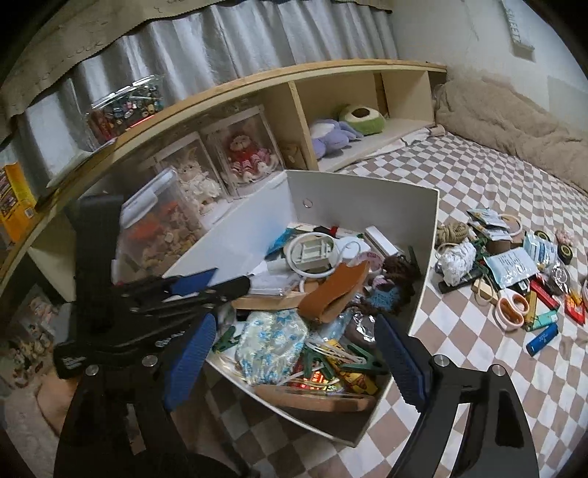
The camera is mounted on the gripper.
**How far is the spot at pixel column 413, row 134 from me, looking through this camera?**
Somewhere near 66.1 centimetres.

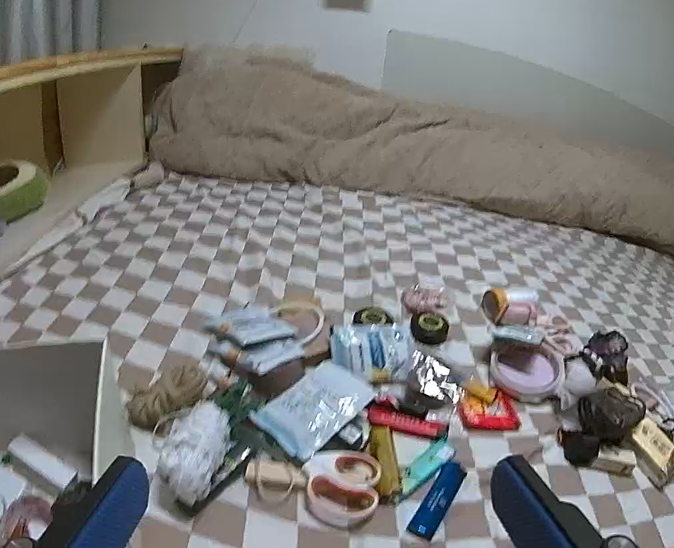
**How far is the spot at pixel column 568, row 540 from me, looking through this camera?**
Somewhere near 6.2 centimetres.

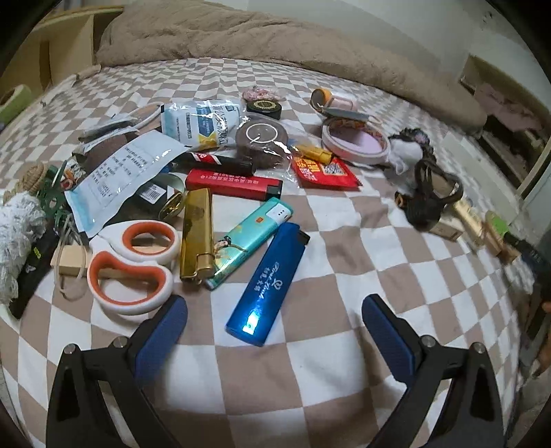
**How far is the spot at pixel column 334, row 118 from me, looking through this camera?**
Somewhere near 24.3 centimetres.

